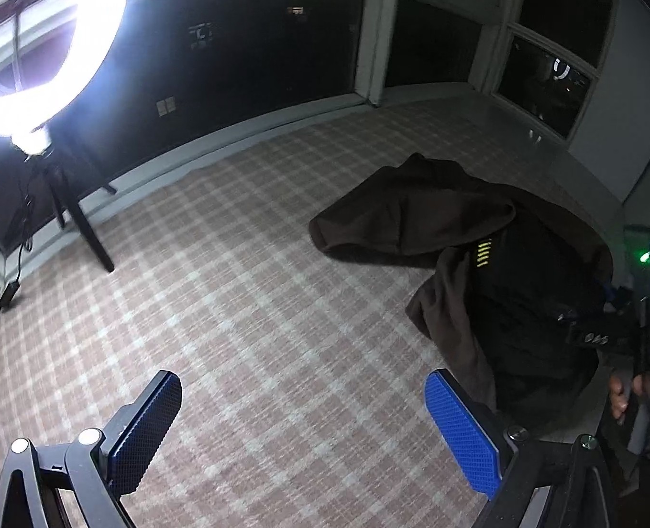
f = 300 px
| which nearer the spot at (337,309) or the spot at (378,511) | The spot at (378,511) |
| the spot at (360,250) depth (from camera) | 37.7 centimeters |
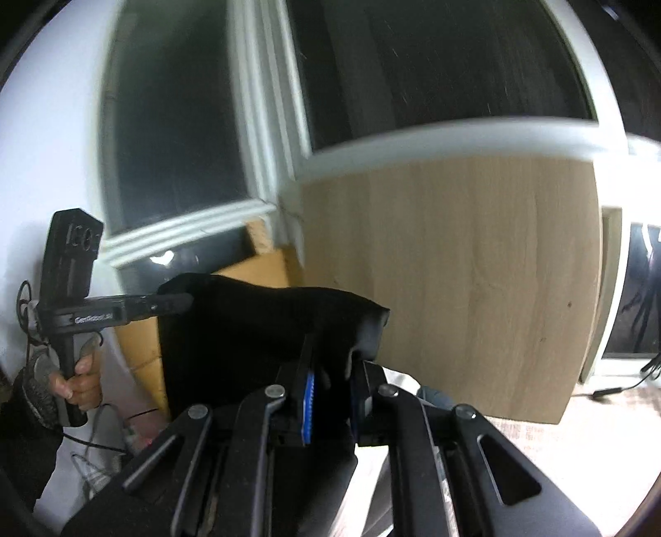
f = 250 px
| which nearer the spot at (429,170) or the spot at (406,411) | The spot at (406,411) |
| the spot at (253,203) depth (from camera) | 55.9 centimeters |
